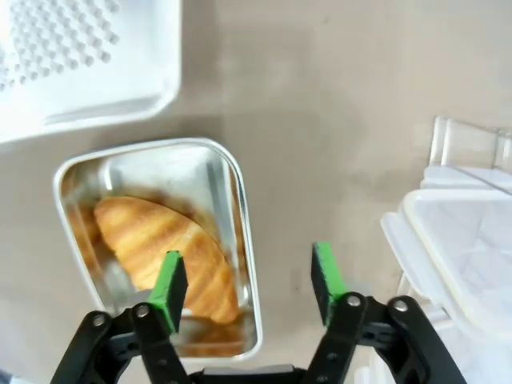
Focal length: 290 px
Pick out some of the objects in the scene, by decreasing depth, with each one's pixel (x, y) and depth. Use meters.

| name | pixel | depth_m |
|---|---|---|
| silver metal tray | [199, 179] | 0.220 |
| clear plastic container | [462, 154] | 0.215 |
| white plastic lid | [434, 176] | 0.215 |
| croissant | [140, 233] | 0.193 |
| white perforated tray | [65, 64] | 0.182 |
| white plastic lid | [466, 235] | 0.156 |

